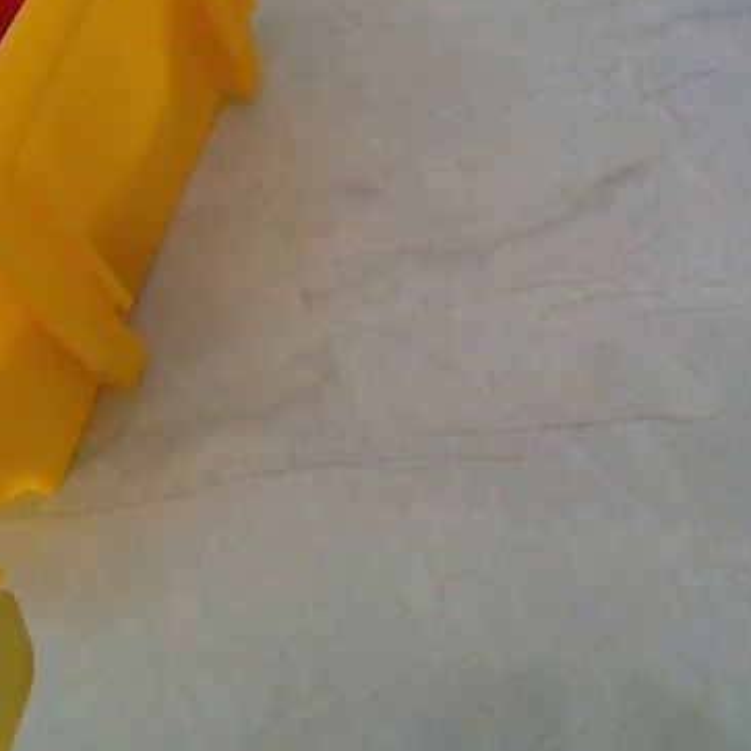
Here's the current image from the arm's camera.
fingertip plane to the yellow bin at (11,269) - 6 cm
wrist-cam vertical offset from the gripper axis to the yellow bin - up 2 cm
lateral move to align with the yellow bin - left 7 cm
